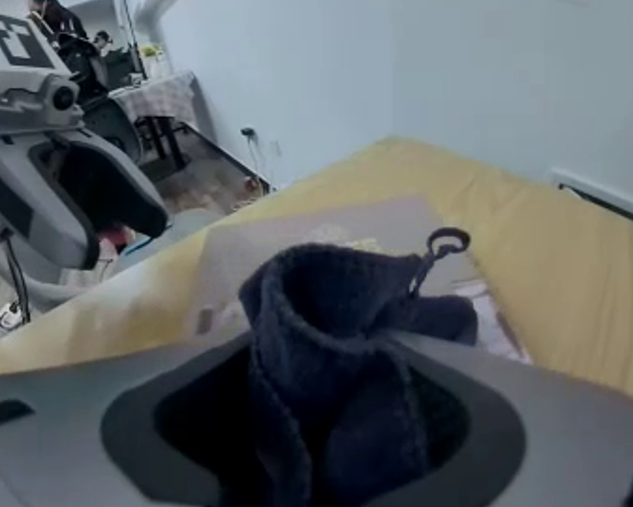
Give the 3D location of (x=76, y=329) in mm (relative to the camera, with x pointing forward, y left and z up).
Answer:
(200, 200, -74)

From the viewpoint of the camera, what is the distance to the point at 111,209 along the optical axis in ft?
0.613

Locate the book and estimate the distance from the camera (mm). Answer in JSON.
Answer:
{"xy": [346, 228], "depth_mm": 199}

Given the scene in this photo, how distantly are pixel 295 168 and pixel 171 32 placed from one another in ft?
6.390

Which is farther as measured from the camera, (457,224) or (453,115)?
(453,115)

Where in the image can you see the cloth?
(337,367)

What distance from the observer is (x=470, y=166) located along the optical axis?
30.7 centimetres

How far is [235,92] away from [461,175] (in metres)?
1.451

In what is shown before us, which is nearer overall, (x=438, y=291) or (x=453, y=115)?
(x=438, y=291)

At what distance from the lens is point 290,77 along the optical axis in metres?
0.899

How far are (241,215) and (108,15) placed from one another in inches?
175.45

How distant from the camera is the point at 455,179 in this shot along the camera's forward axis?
291 millimetres

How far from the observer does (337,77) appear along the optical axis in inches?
28.18

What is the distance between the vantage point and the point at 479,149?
442mm

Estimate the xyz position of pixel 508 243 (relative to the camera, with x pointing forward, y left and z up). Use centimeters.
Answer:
(21.7, -16.2, 0.3)

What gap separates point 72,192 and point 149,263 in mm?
98

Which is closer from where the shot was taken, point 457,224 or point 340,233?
point 340,233

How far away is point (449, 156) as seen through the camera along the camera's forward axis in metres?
0.328

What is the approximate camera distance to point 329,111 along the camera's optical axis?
82.2 centimetres
